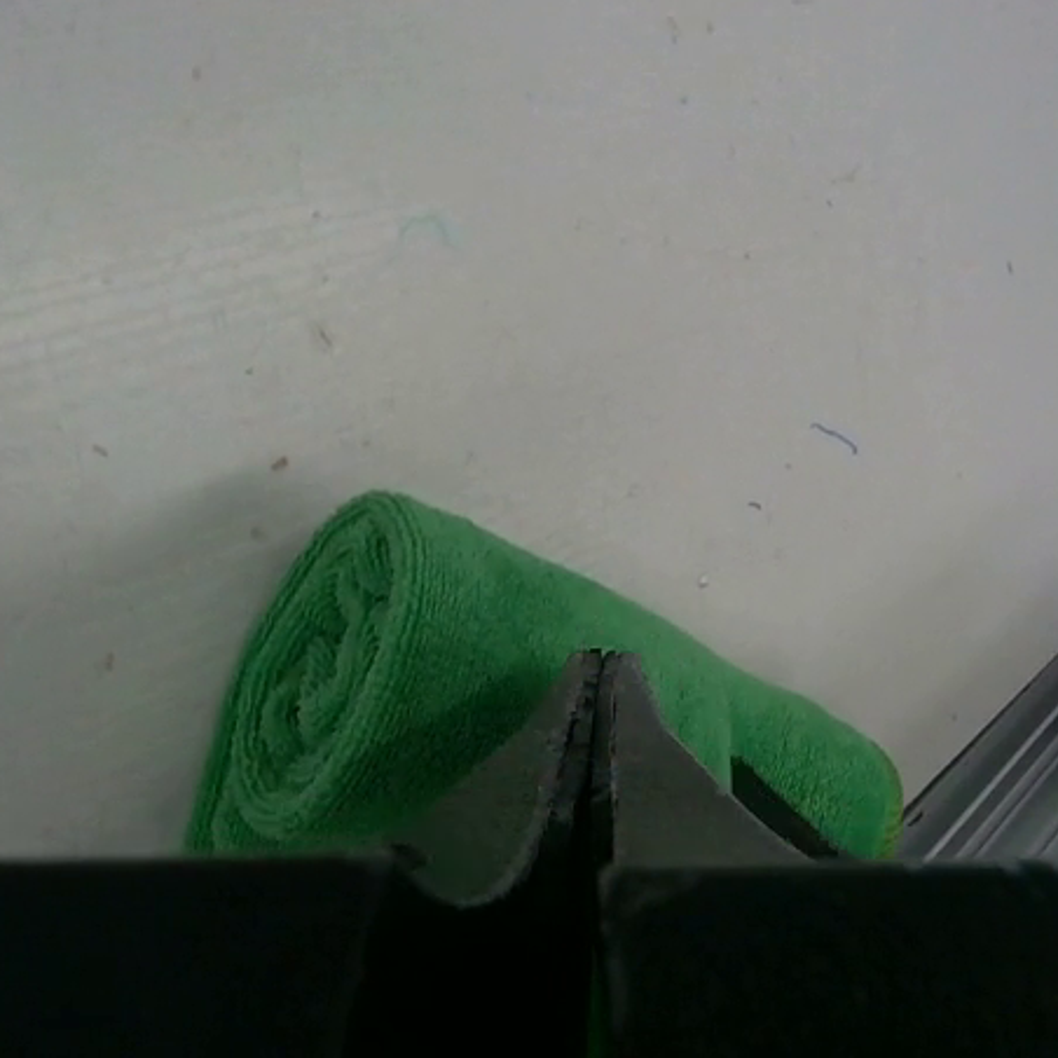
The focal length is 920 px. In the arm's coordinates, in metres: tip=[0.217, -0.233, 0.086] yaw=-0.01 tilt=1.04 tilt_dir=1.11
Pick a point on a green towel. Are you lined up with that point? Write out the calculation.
Green towel: pixel (410, 642)
Spot straight below the gripper: (414, 630)
Error right in the image ≈ -0.027 m
Error up in the image ≈ 0.004 m
Image right, in the arm's axes = (cos(yaw), sin(yaw)) = (cos(-0.01), sin(-0.01)) = (1.000, -0.010)
Image up, in the arm's axes = (-sin(yaw), cos(yaw)) = (0.010, 1.000)
Move = error right * image right + error up * image up = -0.027 * (1.000, -0.010) + 0.004 * (0.010, 1.000) = (-0.027, 0.004) m
New position = tip + move = (0.217, -0.233) + (-0.027, 0.004) = (0.190, -0.229) m
Distance to move = sqrt((-0.027)^2 + 0.004^2) = 0.027 m
Lined up (within 0.02 m)? 0.027 >= 0.02, so no
